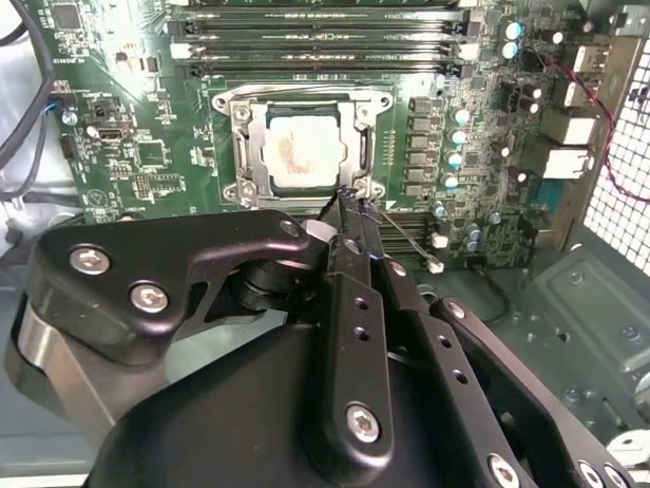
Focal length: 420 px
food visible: False.
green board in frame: True.
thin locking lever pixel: (417, 247)
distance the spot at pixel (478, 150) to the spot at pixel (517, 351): 121 mm.
